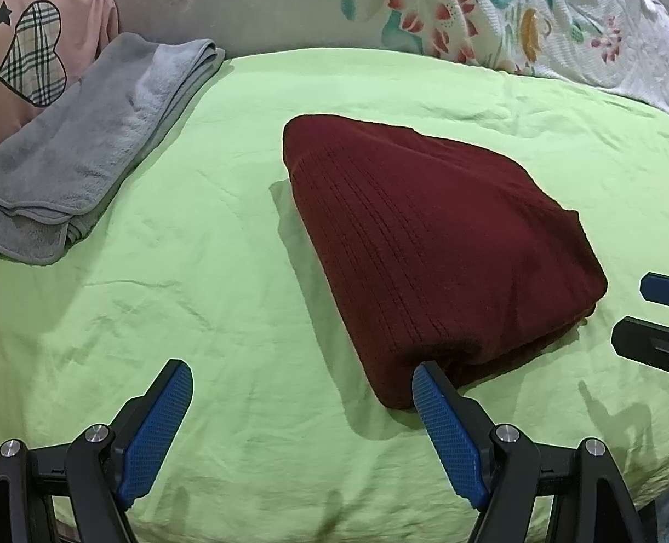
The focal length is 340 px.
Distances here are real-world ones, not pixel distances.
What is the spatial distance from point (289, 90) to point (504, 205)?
1.242 ft

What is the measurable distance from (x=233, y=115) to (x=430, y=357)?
0.437m

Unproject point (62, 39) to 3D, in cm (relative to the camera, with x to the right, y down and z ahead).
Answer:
(-47.3, -42.7, 34.9)

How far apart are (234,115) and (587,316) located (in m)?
0.504

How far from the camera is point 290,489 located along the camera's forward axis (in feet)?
0.582

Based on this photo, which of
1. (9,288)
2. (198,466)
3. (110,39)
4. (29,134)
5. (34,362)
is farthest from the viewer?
(110,39)

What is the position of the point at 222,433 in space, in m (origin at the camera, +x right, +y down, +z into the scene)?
(-0.071, 0.107, 0.196)

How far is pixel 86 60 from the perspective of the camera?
17.15 inches

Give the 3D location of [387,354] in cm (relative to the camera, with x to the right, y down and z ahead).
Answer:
(2.8, 4.4, 17.4)

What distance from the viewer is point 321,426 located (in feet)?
0.663

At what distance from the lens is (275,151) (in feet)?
1.292

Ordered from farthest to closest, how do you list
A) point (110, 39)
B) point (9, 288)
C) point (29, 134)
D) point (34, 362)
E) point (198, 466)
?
point (110, 39), point (29, 134), point (9, 288), point (34, 362), point (198, 466)

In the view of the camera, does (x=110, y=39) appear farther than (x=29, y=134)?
Yes

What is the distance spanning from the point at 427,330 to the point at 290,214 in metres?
0.201

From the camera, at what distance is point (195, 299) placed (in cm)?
26.1

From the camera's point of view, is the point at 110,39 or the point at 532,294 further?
the point at 110,39

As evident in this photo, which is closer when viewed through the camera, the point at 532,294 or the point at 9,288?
the point at 532,294

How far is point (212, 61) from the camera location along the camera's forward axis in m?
0.495

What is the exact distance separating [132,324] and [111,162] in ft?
0.764

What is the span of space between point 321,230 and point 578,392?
244 mm

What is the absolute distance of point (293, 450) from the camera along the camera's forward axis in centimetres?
19.2

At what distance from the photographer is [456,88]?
0.487 m

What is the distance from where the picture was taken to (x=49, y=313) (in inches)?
9.55
